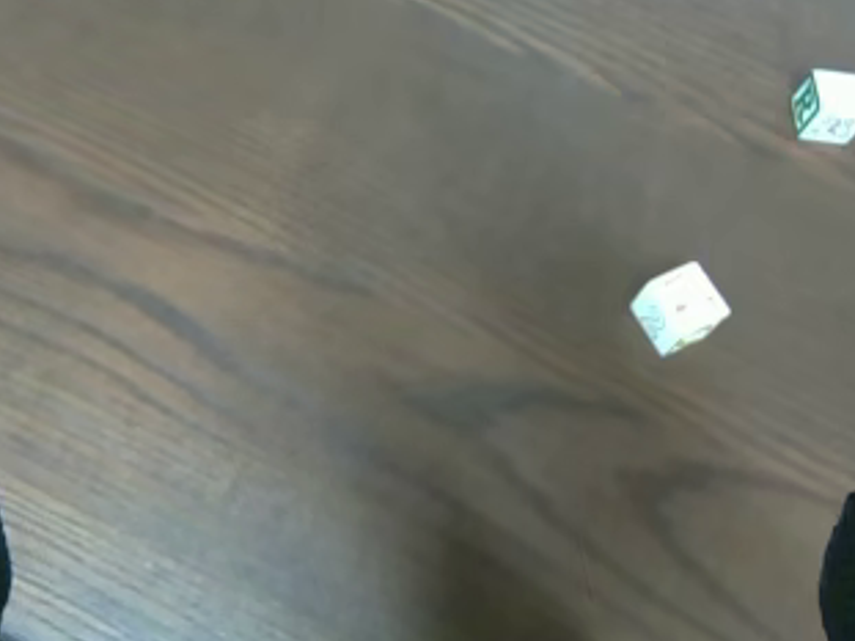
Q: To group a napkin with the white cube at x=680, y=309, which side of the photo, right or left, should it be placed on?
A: Right.
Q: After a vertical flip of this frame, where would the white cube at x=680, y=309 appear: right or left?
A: Right.
